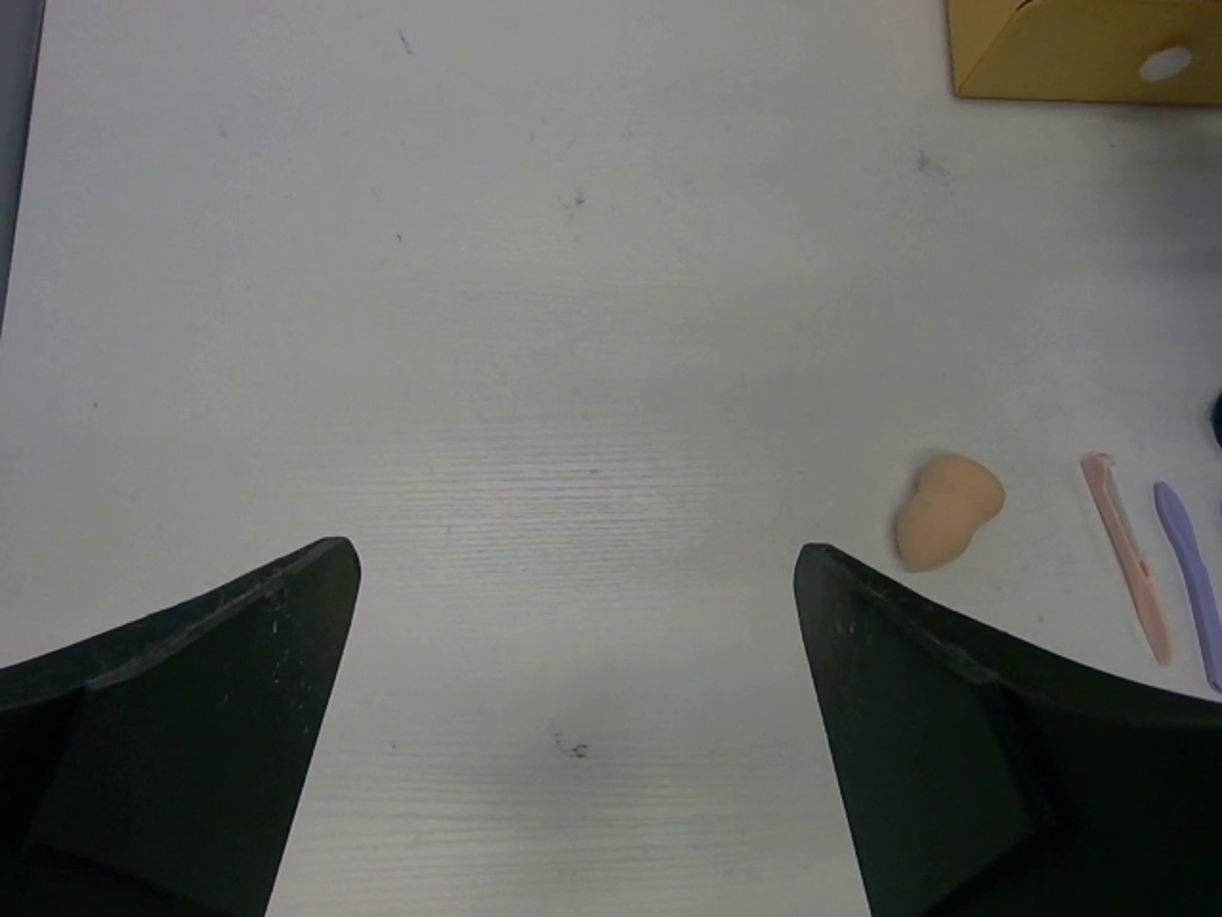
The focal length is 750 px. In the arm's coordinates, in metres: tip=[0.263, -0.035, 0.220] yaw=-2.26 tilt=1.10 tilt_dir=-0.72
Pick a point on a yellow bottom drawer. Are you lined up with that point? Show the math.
Yellow bottom drawer: at (1070, 58)
Going straight down, the gripper lands at: (565, 601)
Offset right in the image ≈ 0.249 m
Offset up in the image ≈ 0.266 m
Image right, in the arm's axes = (cos(yaw), sin(yaw)) = (cos(-2.26), sin(-2.26)) = (-0.636, -0.772)
Image up, in the arm's axes = (-sin(yaw), cos(yaw)) = (0.772, -0.636)
Move = offset right · image right + offset up · image up = 0.249 · (-0.636, -0.772) + 0.266 · (0.772, -0.636) = (0.047, -0.361) m
Target = tip + move = (0.263, -0.035) + (0.047, -0.361) = (0.310, -0.396) m
Distance to move = √(0.047² + (-0.361)²) = 0.364 m
Lined up (within 0.02 m)? 0.364 ≥ 0.02, so no
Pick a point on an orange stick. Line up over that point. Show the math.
Orange stick: at (1127, 554)
Going straight down, the gripper lands at: (565, 601)
Offset right in the image ≈ 0.279 m
Offset up in the image ≈ 0.024 m
Image right, in the arm's axes = (cos(yaw), sin(yaw)) = (cos(-2.26), sin(-2.26)) = (-0.636, -0.772)
Image up, in the arm's axes = (-sin(yaw), cos(yaw)) = (0.772, -0.636)
Move = offset right · image right + offset up · image up = 0.279 · (-0.636, -0.772) + 0.024 · (0.772, -0.636) = (-0.159, -0.231) m
Target = tip + move = (0.263, -0.035) + (-0.159, -0.231) = (0.104, -0.266) m
Distance to move = √((-0.159)² + (-0.231)²) = 0.280 m
Lined up before moving (within 0.02 m)? 0.280 ≥ 0.02, so no
